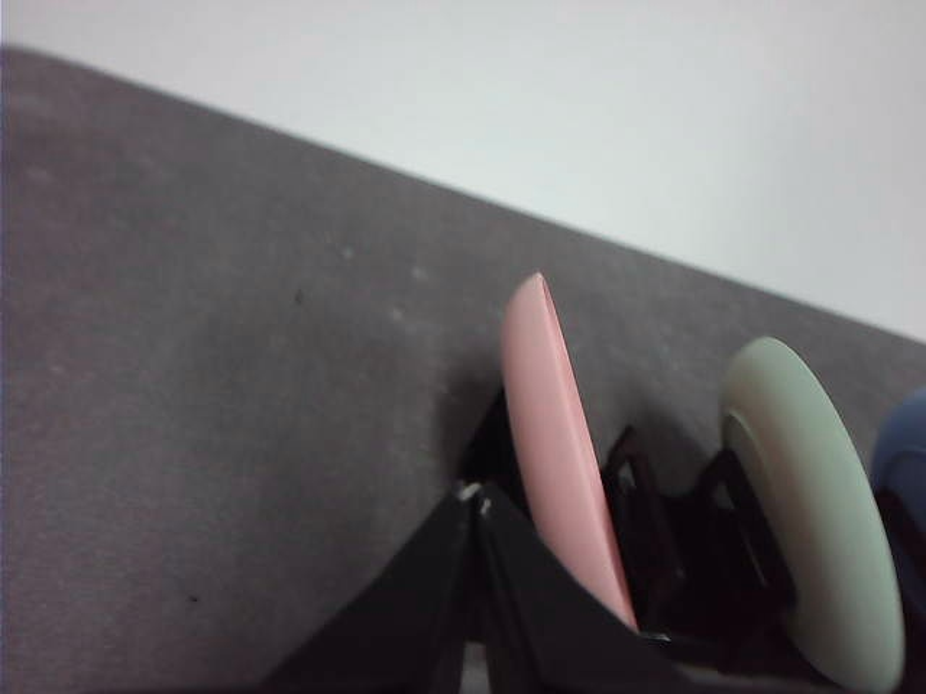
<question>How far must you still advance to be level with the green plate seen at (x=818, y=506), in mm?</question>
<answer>152</answer>
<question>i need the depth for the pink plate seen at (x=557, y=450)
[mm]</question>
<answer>254</answer>
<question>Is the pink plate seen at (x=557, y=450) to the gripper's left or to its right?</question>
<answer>right</answer>
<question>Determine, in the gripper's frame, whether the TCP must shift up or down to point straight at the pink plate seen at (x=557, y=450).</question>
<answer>down</answer>
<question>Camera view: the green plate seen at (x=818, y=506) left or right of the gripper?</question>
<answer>right</answer>
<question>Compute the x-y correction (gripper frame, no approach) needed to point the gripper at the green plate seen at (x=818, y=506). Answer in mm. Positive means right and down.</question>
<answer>(156, 103)</answer>
